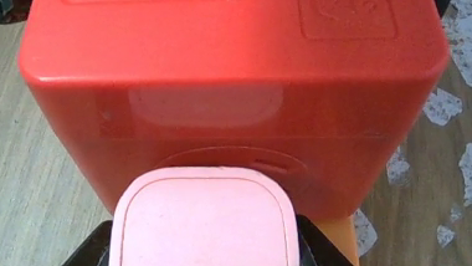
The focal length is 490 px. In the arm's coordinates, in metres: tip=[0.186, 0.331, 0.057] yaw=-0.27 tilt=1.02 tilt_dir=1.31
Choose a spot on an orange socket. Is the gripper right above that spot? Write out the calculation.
Orange socket: pixel (232, 14)
Going straight down, the gripper lands at: (203, 246)
Offset right in the picture ≈ 0.006 m
Offset up in the picture ≈ 0.021 m
Picture right, in the arm's axes = (cos(yaw), sin(yaw)) = (cos(-0.27), sin(-0.27)) = (0.964, -0.267)
Picture up, in the arm's axes = (-sin(yaw), cos(yaw)) = (0.267, 0.964)
Move = offset right * picture right + offset up * picture up = 0.006 * (0.964, -0.267) + 0.021 * (0.267, 0.964) = (0.011, 0.019) m
Target = tip + move = (0.186, 0.331) + (0.011, 0.019) = (0.197, 0.350) m
Distance to move = sqrt(0.011^2 + 0.019^2) = 0.022 m
Lined up (within 0.02 m)? 0.022 >= 0.02, so no
